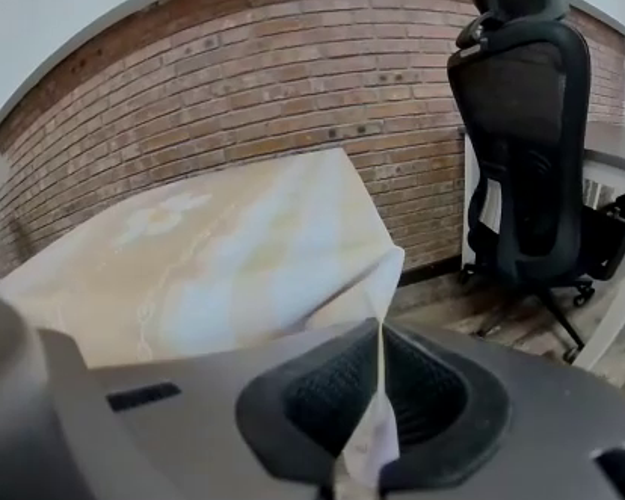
What is the distance between the camera and pixel x=228, y=33 in centimeters? Just the number. 61.9
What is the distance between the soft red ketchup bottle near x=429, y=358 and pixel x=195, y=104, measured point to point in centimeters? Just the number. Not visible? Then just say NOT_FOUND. NOT_FOUND
Of the two, the black office chair near x=536, y=148 and pixel x=559, y=118, which one is farther back? Not visible? Then just say NOT_FOUND. black office chair near x=536, y=148
